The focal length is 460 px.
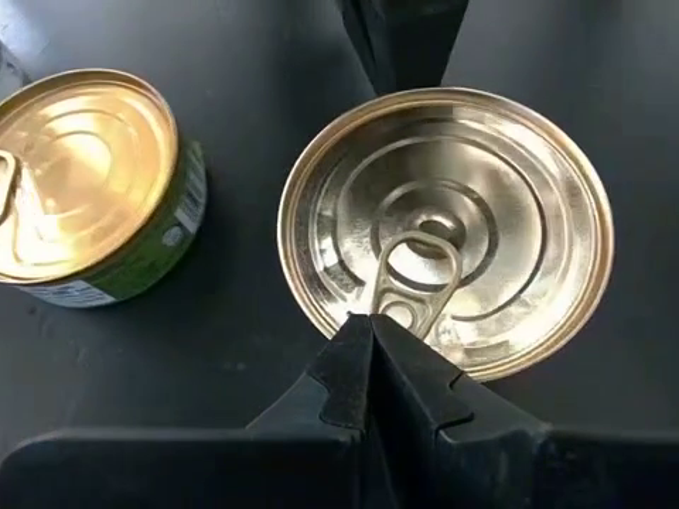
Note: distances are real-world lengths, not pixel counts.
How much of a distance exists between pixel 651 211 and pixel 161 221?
157 mm

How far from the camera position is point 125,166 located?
139 millimetres

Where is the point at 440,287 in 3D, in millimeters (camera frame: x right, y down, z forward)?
(25, 8, 115)

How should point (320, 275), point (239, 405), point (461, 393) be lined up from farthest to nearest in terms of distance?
point (239, 405) > point (320, 275) > point (461, 393)

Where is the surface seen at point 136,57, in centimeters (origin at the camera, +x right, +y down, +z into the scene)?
(-8.8, -8.6, 19.7)

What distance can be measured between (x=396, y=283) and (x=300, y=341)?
4.5 cm

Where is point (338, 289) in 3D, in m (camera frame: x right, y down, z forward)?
(0.000, 0.009, 0.114)

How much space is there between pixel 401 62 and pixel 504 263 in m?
0.066

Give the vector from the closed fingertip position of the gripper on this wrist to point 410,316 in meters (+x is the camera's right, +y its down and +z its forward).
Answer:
(0.009, -0.005, 0.001)

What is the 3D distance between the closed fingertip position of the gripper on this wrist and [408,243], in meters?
0.027

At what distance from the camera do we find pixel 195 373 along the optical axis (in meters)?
0.146

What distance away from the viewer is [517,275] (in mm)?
112

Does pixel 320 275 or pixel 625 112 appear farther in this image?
pixel 625 112

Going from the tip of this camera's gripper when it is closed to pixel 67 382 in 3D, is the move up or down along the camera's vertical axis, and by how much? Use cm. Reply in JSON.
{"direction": "down", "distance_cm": 2.3}

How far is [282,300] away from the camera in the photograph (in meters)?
0.152

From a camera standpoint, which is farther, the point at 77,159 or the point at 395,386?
the point at 77,159

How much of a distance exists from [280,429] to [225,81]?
16.5cm

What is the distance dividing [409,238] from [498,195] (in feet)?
0.085

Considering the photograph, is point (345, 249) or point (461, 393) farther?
point (345, 249)

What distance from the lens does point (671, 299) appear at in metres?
0.138

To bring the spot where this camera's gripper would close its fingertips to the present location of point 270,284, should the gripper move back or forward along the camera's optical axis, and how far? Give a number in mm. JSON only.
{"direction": "forward", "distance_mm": 45}

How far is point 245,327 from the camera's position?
15.0cm

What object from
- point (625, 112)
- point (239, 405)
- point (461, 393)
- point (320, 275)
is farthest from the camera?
point (625, 112)

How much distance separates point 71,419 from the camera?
14.6 centimetres

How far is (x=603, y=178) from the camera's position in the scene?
6.06 inches

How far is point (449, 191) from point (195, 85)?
0.122m

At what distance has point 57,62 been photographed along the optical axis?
0.201 metres
